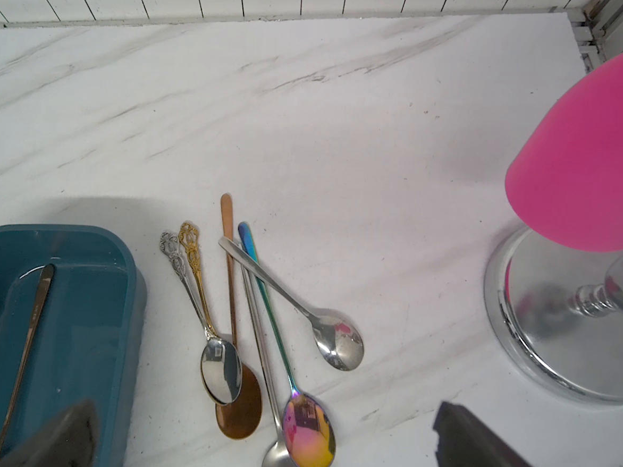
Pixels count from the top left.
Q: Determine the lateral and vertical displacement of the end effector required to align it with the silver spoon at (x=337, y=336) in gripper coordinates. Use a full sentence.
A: To center the silver spoon at (x=337, y=336) on the tool axis, the gripper moves 63 mm right and 143 mm down.
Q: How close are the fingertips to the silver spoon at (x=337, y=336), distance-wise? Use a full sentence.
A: The separation between the fingertips and the silver spoon at (x=337, y=336) measures 240 mm.
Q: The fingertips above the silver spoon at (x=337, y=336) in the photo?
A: No.
